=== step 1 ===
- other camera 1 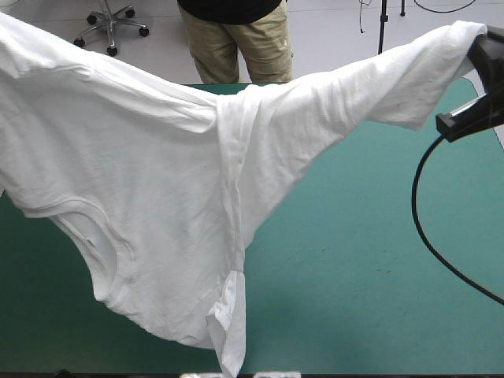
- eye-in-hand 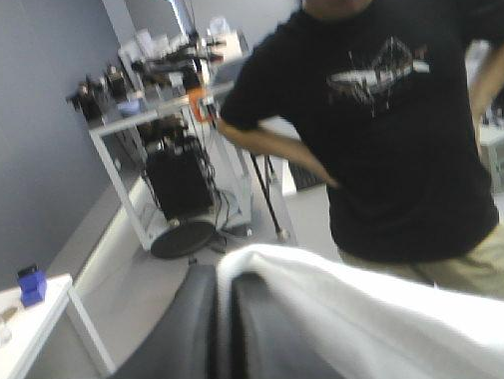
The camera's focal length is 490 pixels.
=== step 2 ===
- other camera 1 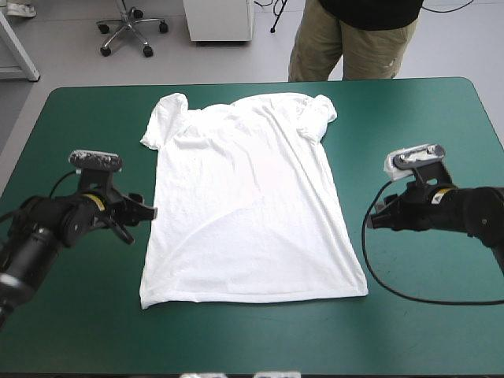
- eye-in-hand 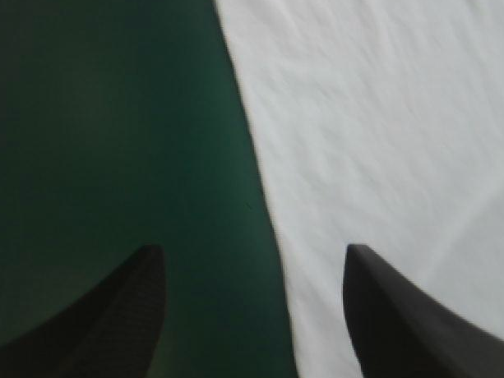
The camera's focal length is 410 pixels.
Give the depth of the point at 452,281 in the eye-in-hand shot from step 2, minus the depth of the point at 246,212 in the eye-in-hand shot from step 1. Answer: -8.7 ft
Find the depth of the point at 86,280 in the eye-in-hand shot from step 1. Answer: 9.7 ft
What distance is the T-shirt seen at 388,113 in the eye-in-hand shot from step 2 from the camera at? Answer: 0.9 ft
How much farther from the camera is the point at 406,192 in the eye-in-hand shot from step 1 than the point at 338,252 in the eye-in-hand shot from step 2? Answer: 2.2 ft
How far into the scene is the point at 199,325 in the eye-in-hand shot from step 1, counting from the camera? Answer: 0.3 ft
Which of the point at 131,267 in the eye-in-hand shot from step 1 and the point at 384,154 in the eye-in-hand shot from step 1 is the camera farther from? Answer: The point at 131,267 in the eye-in-hand shot from step 1
